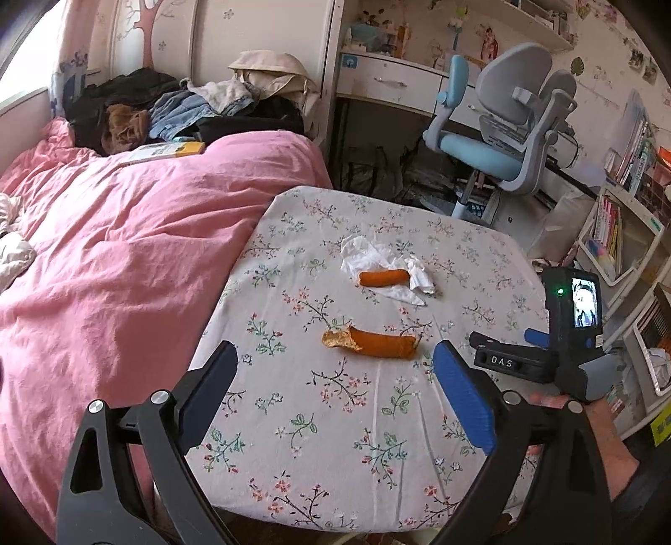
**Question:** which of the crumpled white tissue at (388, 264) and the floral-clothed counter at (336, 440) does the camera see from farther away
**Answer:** The crumpled white tissue, I'd say.

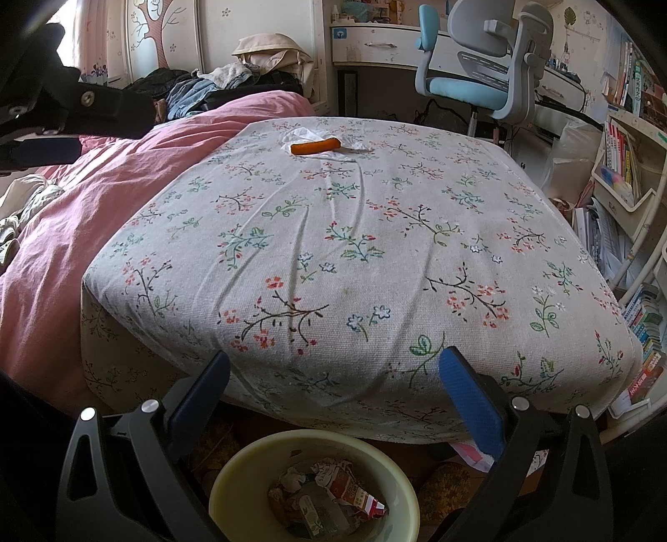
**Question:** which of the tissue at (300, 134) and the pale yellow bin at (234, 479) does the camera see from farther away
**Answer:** The tissue, I'd say.

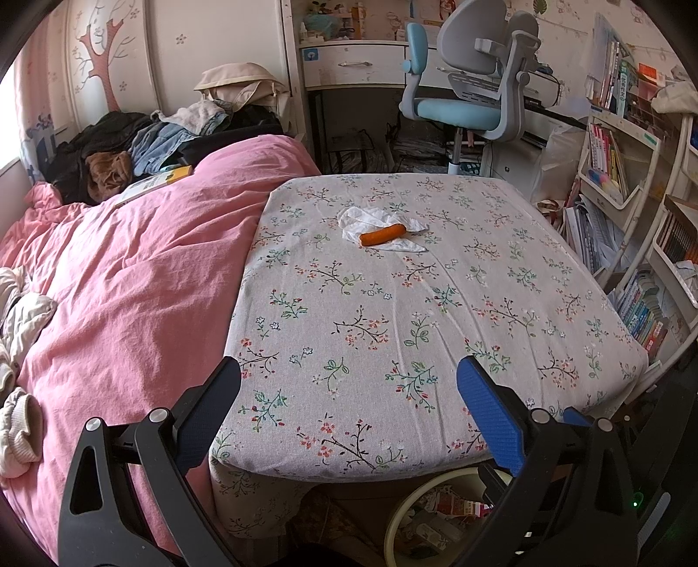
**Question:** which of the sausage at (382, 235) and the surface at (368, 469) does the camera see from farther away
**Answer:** The sausage at (382, 235), I'd say.

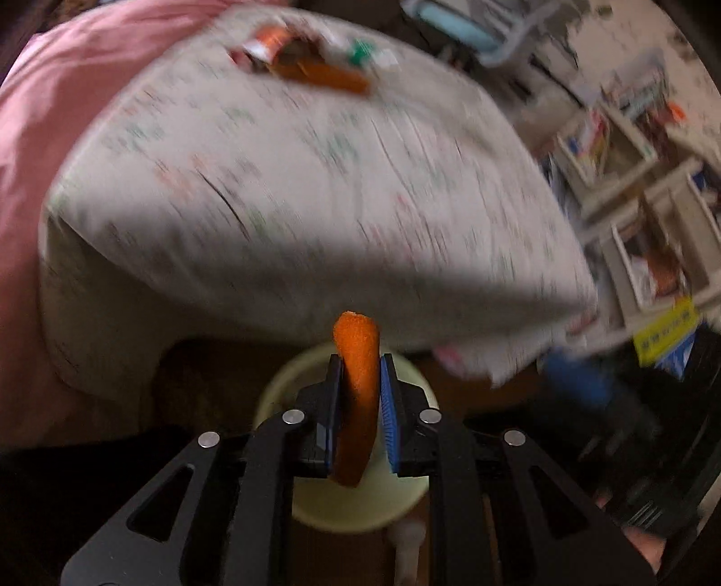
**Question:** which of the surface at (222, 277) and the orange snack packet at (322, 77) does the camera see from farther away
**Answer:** The orange snack packet at (322, 77), I'd say.

